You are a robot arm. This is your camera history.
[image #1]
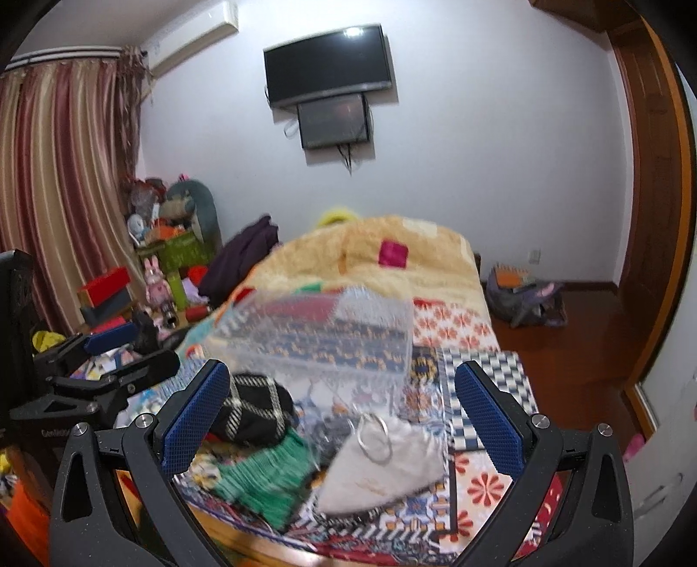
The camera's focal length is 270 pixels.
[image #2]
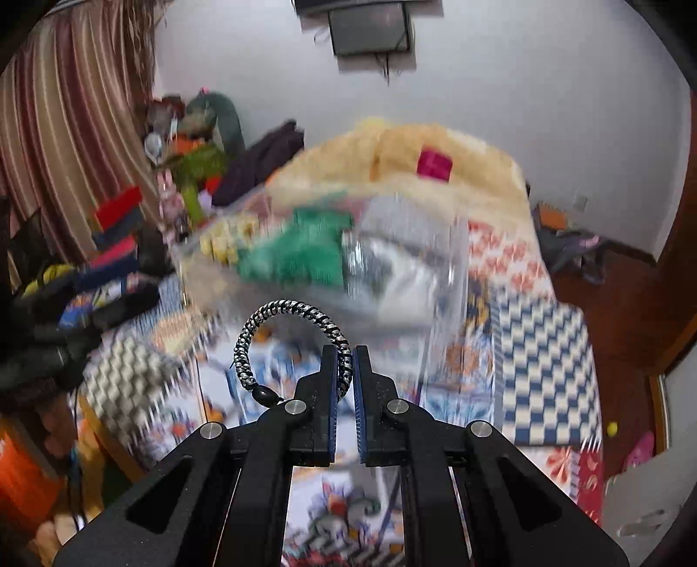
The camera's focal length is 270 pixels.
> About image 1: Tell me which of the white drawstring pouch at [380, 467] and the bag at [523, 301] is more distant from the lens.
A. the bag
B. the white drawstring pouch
A
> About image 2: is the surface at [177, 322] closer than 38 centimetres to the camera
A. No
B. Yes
B
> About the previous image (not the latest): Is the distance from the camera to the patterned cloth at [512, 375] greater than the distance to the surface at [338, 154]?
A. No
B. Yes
A
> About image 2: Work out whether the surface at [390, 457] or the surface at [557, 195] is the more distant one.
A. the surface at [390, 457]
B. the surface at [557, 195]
B
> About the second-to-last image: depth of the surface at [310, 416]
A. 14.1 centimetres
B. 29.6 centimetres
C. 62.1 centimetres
B
